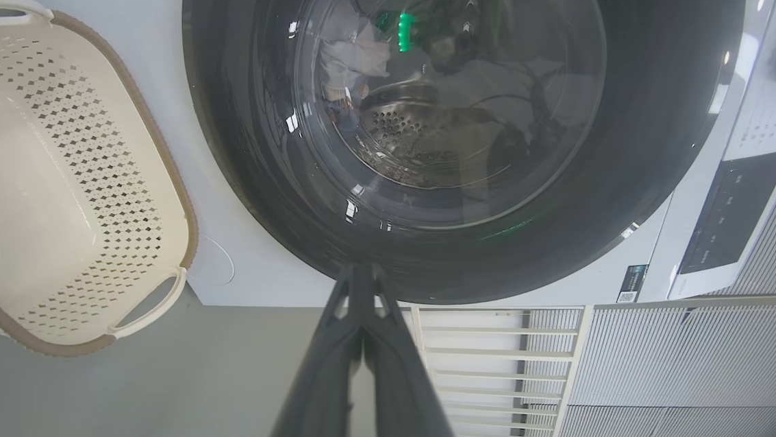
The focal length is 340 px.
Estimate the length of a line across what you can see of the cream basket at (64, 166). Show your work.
Physical span ≈ 30.1 cm
Opposite edges: (64, 15), (64, 355)
Span in the image = 355 − 15 = 340 px
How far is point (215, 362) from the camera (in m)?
0.610
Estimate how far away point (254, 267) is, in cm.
49.0
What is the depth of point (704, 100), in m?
0.243
